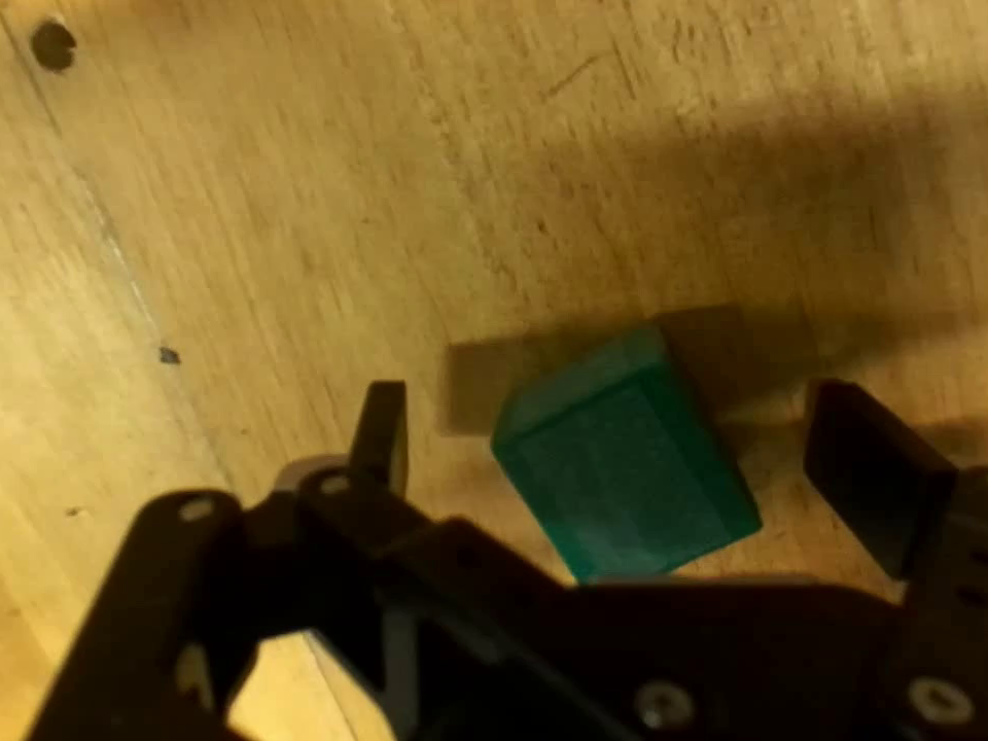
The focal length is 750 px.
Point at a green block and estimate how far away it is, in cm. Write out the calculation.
Pixel: (622, 471)
Opposite edges: (536, 518), (706, 422)
Size in the image = sqrt((706 - 536)^2 + (518 - 422)^2) = 195 px
Actual size ≈ 3.7 cm
Depth = focal length * actual size / size in the image = 750 * 3.7 / 195 = 14.2 cm
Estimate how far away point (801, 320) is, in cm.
15.5
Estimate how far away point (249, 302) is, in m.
0.171
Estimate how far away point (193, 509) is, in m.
0.104
